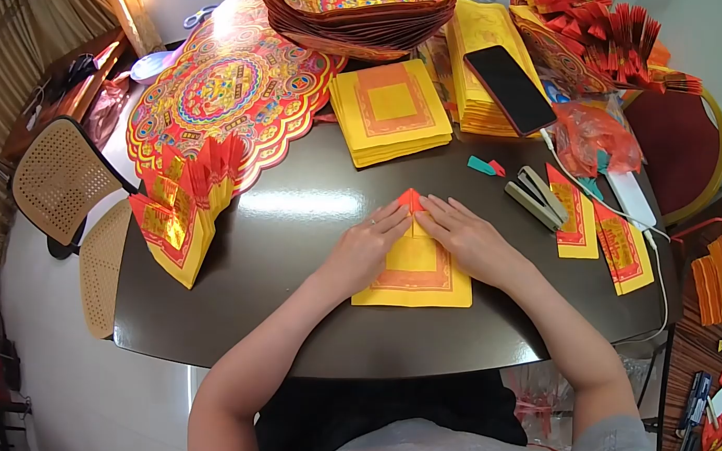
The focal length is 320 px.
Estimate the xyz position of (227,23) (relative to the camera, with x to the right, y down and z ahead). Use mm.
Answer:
(-748, -1044, 1348)

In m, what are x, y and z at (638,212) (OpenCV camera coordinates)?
(0.490, -0.019, 0.414)

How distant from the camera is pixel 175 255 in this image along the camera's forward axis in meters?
0.426

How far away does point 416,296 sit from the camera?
40.5cm

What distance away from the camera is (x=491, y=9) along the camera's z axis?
0.547m

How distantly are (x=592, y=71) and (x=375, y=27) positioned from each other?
40.9 cm

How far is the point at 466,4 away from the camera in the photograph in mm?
541

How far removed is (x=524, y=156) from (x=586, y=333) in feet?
1.040

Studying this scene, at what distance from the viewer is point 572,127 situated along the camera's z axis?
1.551ft

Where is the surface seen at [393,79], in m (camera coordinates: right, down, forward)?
(0.051, -0.254, 0.518)

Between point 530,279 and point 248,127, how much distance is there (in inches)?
19.72

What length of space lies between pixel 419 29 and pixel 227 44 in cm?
45.8

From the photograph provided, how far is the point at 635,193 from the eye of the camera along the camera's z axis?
42.9cm

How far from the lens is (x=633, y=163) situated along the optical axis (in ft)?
1.339

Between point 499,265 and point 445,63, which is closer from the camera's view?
point 499,265

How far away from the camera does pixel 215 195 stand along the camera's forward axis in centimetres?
43.7

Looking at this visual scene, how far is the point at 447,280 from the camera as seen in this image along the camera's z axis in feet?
1.352

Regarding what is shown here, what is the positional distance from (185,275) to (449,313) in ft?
1.250

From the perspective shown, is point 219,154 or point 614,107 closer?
point 219,154

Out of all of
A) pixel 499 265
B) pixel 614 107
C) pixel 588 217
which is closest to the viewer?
pixel 499 265

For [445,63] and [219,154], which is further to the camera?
[445,63]

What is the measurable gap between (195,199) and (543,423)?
122.7 cm

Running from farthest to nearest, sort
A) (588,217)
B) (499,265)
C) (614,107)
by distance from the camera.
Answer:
(614,107), (588,217), (499,265)
